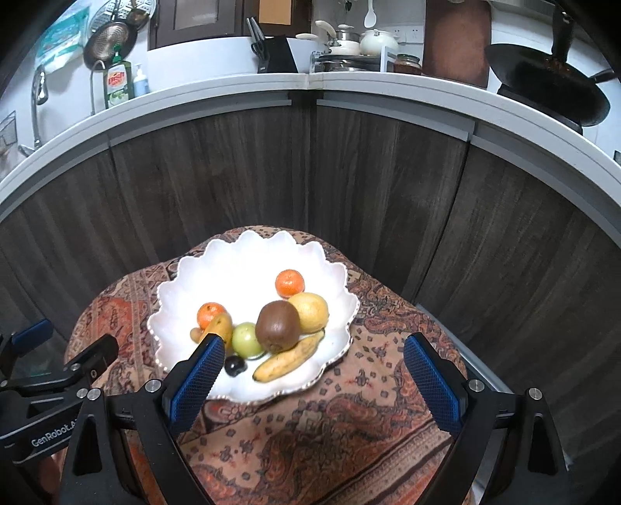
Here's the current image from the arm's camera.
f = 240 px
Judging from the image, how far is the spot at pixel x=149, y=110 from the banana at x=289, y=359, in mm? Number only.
468
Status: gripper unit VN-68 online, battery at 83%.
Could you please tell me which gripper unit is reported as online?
The gripper unit reported as online is VN-68.
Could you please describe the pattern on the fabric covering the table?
It has an ornate paisley-style pattern in reddish-brown, tan and dark tones.
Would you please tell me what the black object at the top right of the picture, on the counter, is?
It is a black frying pan.
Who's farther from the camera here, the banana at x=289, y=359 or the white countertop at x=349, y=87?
white countertop
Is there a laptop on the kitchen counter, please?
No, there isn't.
